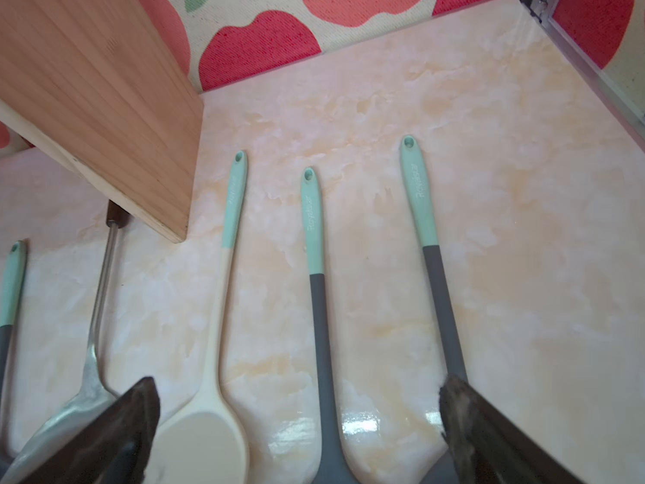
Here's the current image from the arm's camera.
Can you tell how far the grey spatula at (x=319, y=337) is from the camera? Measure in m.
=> 0.213 metres.
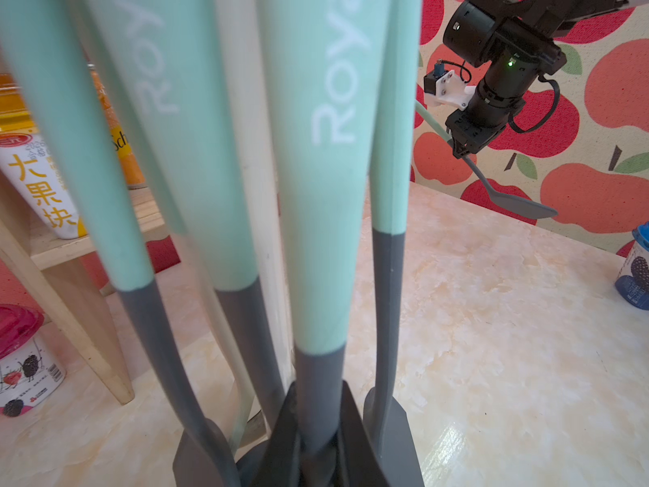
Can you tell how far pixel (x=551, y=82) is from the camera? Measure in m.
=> 0.401 metres.
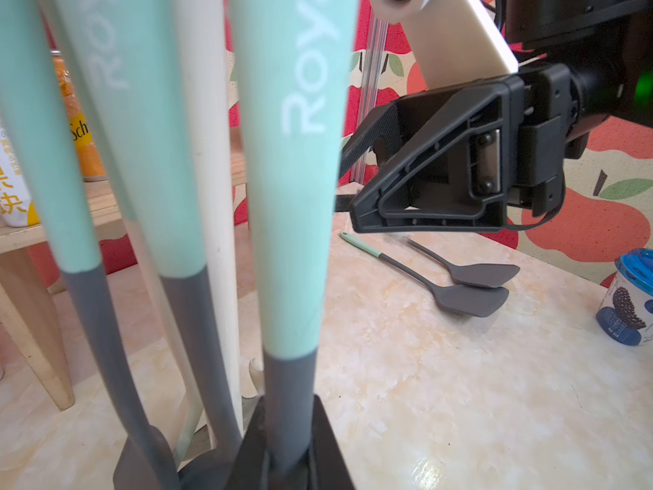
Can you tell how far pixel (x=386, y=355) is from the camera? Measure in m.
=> 0.418 metres.
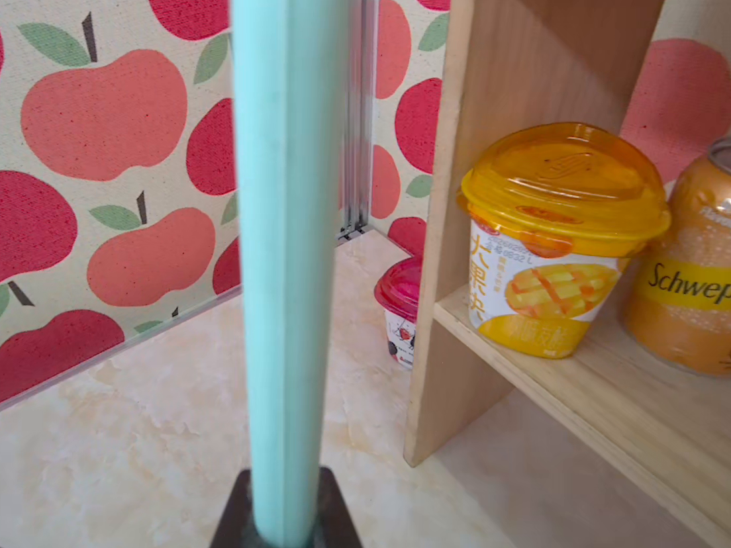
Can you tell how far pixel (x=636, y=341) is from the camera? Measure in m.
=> 0.325 metres.
